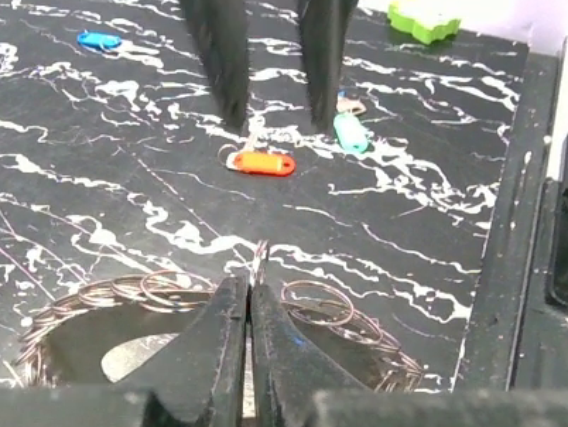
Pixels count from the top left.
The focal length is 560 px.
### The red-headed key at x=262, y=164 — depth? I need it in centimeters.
45.0 centimeters

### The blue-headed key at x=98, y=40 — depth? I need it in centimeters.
57.7 centimeters

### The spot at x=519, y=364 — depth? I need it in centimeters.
34.9 centimeters

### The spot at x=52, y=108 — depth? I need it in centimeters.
49.6 centimeters

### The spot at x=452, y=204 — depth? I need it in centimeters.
43.7 centimeters

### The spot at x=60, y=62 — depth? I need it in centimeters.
55.0 centimeters

